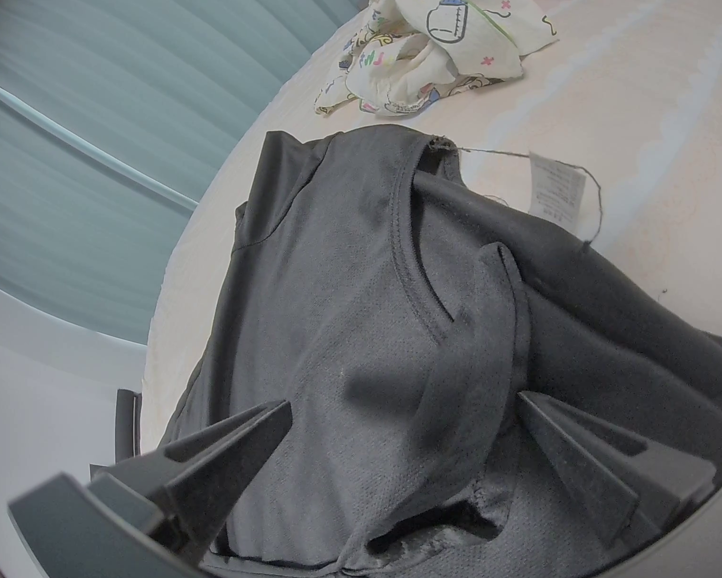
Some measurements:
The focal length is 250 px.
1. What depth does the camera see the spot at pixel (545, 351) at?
6.8 cm.
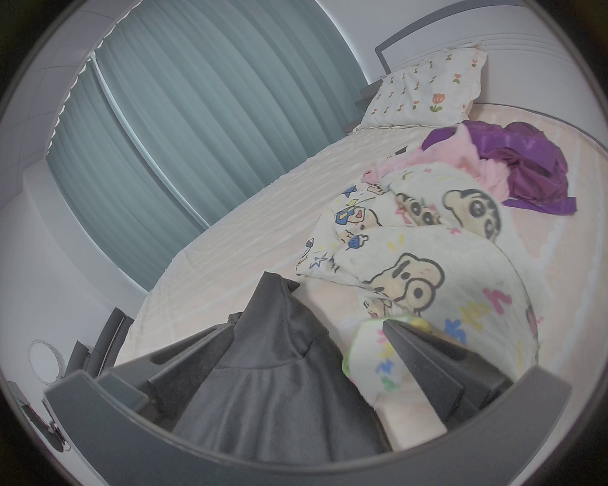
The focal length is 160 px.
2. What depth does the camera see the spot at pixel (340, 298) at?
17.4 cm.
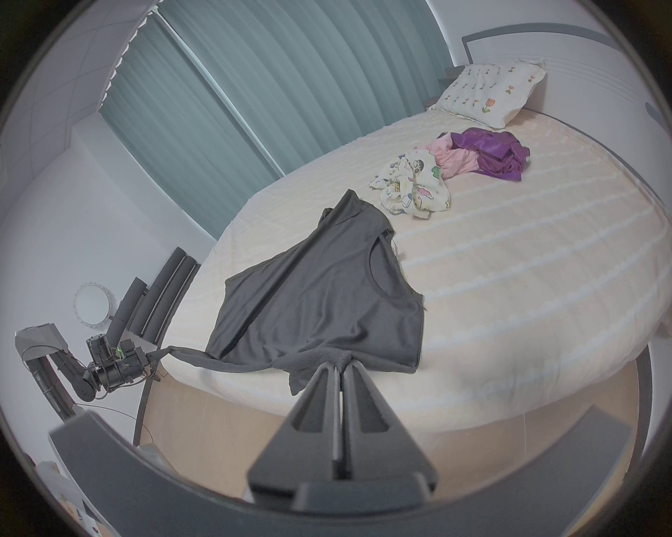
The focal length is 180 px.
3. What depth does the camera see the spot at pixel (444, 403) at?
17.8 cm.
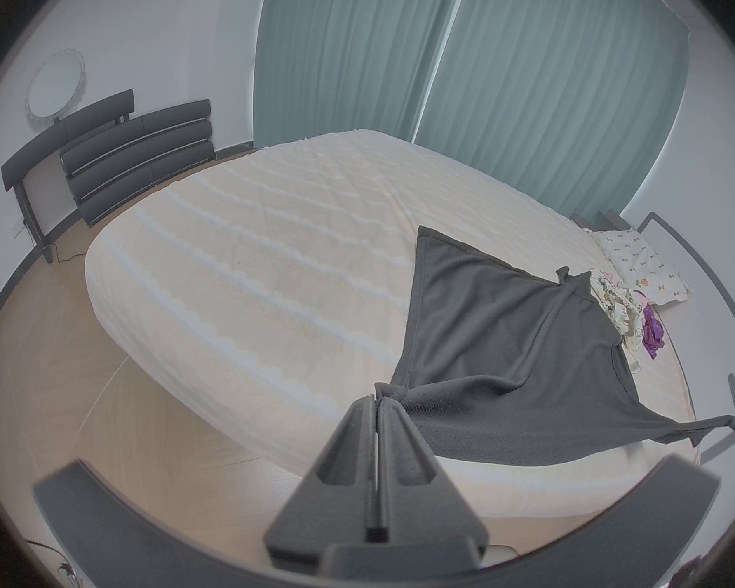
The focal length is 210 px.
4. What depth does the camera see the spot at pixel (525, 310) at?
31.3 cm.
